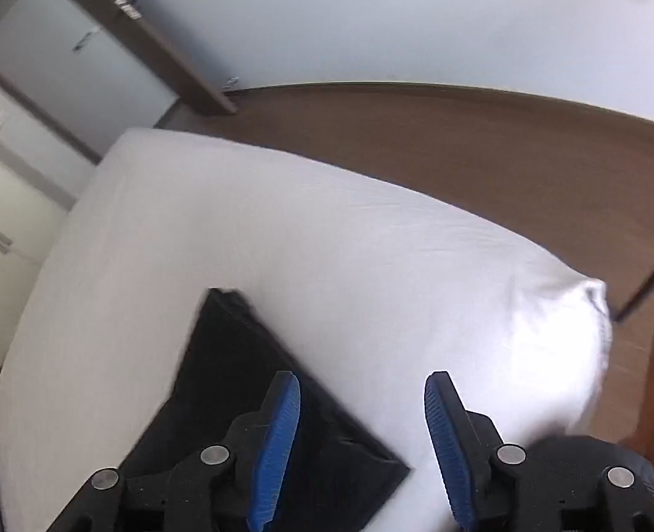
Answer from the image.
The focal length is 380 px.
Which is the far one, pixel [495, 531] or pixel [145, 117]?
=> Pixel [145, 117]
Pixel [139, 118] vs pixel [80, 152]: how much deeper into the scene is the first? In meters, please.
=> About 0.60 meters
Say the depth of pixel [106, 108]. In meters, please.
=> About 2.82 meters
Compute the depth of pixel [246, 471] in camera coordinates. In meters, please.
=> About 0.07 meters
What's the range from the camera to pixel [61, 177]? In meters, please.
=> About 2.31 meters
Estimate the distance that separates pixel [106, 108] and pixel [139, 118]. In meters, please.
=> About 0.36 meters
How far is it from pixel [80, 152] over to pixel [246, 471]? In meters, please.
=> About 3.24 meters
